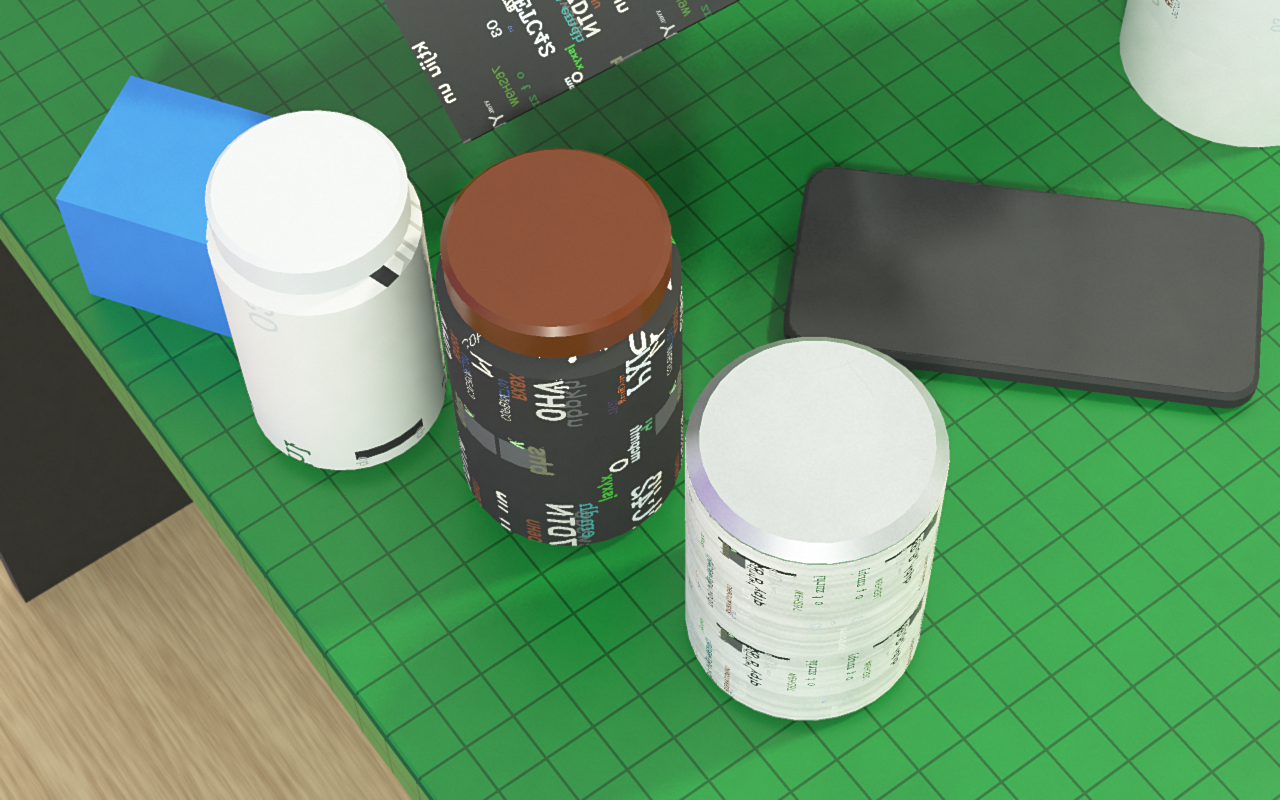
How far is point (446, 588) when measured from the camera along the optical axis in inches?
31.26

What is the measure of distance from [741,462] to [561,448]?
0.075m

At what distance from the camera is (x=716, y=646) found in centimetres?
74.8

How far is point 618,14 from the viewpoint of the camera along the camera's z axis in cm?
80.3

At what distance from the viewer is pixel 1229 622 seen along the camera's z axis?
0.783 m

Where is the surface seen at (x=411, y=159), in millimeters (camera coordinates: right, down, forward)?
(-81, -86, 885)

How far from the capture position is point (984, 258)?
0.848 metres

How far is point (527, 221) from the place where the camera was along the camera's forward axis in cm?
71.6

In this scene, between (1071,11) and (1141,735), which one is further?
(1071,11)

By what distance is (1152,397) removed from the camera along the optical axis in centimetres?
82.4

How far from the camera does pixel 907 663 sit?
76.8cm

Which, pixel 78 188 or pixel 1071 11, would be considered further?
pixel 1071 11

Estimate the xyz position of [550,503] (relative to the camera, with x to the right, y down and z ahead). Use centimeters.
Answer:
(-2.8, 3.2, 77.2)

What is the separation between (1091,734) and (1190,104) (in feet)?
0.789

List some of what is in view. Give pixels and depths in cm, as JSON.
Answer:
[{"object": "phone", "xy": [1031, 286], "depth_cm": 84.2}, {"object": "jar", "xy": [564, 344], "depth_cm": 70.1}]

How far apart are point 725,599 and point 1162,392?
190mm

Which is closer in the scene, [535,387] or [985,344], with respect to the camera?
[535,387]

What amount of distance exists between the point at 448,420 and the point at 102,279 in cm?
13.0
